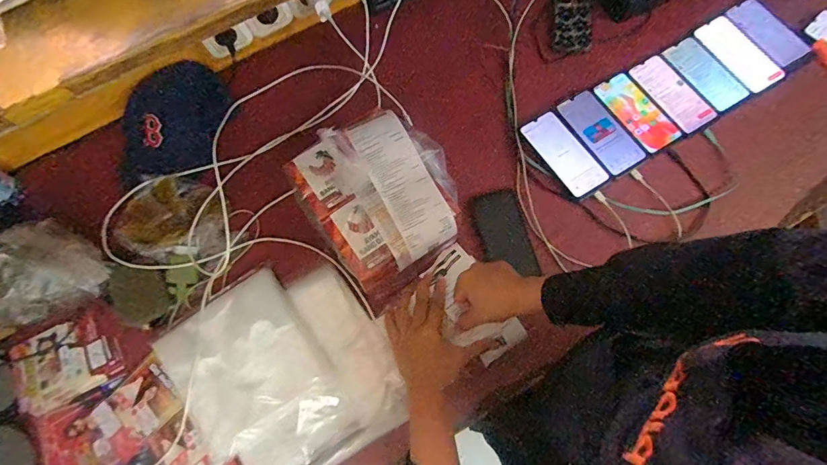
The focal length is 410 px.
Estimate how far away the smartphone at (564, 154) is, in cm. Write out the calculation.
Opposite edges: (532, 121), (594, 190)
True size across the line of sight ≈ 16.0 cm
Size in pixels = √((594 − 532)² + (190 − 121)²) = 93 px
Distance = focal length × true size / size in pixels = 410 × 16.0 / 93 = 70.5 cm
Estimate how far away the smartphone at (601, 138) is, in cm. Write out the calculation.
Opposite edges: (571, 98), (632, 167)
True size across the line of sight ≈ 16.1 cm
Size in pixels = √((632 − 571)² + (167 − 98)²) = 92 px
Distance = focal length × true size / size in pixels = 410 × 16.1 / 92 = 71.8 cm
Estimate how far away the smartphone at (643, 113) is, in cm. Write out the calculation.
Opposite edges: (608, 81), (667, 145)
True size across the line of sight ≈ 15.5 cm
Size in pixels = √((667 − 608)² + (145 − 81)²) = 87 px
Distance = focal length × true size / size in pixels = 410 × 15.5 / 87 = 73.0 cm
